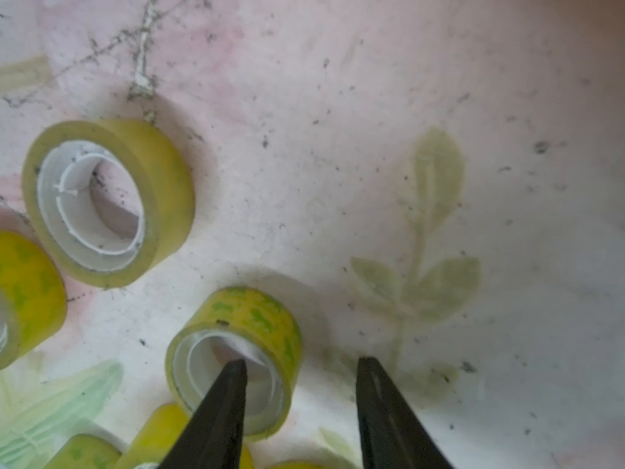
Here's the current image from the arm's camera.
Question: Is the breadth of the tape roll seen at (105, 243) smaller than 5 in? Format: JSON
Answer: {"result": true}

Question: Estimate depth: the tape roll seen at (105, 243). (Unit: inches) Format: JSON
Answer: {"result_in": 3.8}

